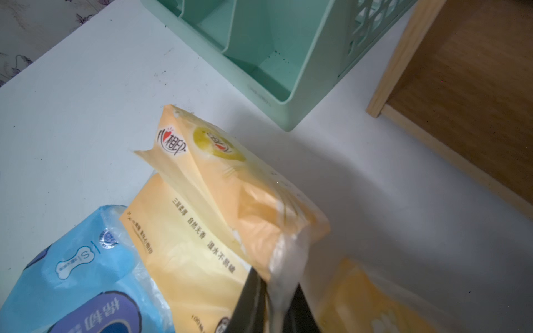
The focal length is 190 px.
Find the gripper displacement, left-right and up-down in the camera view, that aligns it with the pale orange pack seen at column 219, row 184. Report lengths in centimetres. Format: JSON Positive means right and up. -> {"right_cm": -2.3, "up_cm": 4.1}
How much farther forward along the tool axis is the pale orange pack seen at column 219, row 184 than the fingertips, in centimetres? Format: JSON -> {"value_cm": 1.2}
